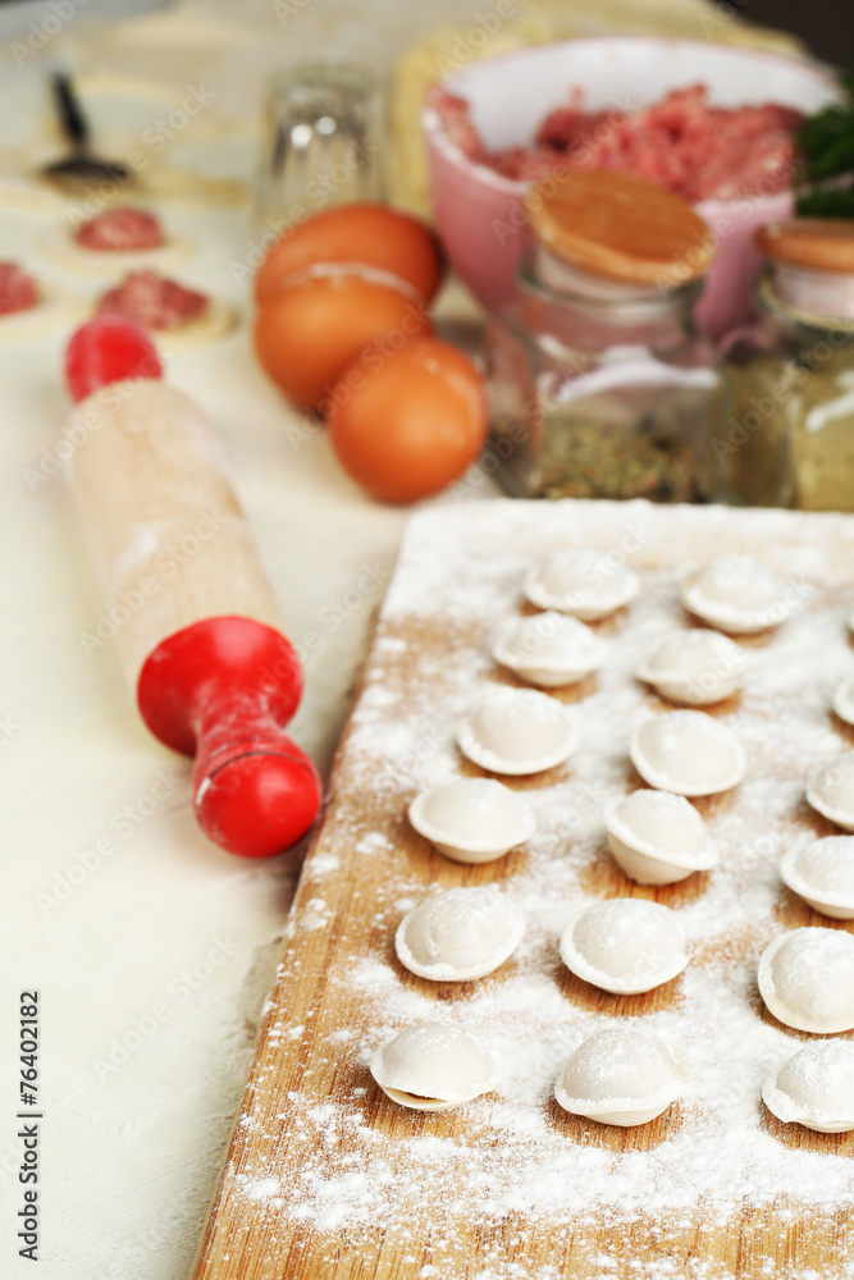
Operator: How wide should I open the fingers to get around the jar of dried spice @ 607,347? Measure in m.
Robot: Close to 0.066 m.
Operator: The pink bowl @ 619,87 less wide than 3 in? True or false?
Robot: false
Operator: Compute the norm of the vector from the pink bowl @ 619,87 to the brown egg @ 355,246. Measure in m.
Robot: That's roughly 0.120 m.
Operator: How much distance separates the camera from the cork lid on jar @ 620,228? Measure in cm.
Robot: Depth: 56.7 cm.
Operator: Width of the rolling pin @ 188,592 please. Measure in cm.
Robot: Close to 4.1 cm.
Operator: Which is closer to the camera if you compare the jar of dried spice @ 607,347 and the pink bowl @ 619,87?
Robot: The nearer one is the jar of dried spice.
